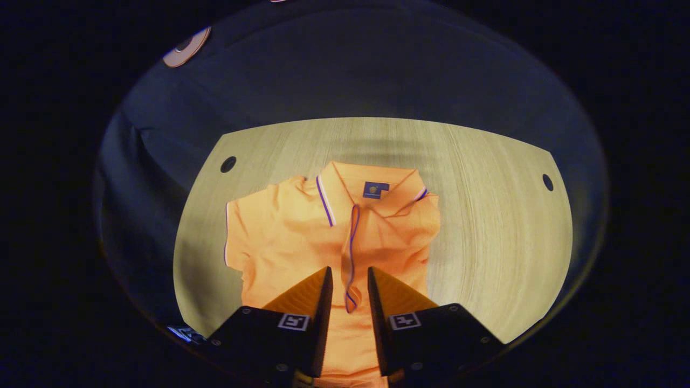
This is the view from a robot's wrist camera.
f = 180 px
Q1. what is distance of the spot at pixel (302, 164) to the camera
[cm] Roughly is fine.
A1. Approximately 32 centimeters

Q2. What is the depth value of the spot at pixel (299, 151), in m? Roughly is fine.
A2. Approximately 0.33 meters

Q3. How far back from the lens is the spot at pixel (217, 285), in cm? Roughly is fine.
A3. Approximately 22 centimeters

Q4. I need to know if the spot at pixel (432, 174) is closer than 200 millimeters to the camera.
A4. No

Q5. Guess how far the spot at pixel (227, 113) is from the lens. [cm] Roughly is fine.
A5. Approximately 31 centimeters

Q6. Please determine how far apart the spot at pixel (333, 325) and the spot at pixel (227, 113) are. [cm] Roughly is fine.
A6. Approximately 54 centimeters

